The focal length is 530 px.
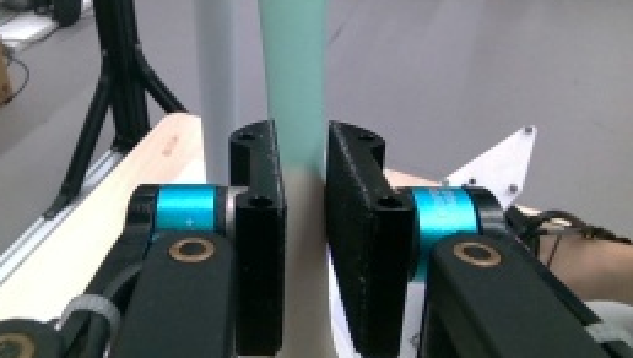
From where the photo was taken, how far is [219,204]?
0.084m

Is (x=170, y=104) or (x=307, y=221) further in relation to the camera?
(x=170, y=104)

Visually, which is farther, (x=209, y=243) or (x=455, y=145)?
(x=455, y=145)

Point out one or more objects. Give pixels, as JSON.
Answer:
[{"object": "teal handle", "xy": [290, 6]}]

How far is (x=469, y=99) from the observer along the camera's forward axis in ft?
6.368

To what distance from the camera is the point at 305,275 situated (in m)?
0.107

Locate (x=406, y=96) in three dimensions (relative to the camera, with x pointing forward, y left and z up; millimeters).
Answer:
(1918, -309, 293)

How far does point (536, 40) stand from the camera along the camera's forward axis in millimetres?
2336

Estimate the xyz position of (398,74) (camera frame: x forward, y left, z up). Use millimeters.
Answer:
(2030, -302, 394)

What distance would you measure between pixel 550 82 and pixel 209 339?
7.313 feet

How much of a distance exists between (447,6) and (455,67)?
23.15 inches

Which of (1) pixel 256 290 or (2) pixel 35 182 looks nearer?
(1) pixel 256 290

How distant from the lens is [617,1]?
2723 millimetres

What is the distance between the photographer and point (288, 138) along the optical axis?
0.103 metres

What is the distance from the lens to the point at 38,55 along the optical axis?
195.2 cm

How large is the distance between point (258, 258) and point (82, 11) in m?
2.494

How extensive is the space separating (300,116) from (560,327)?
0.187ft

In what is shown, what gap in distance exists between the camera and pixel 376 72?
2.028m
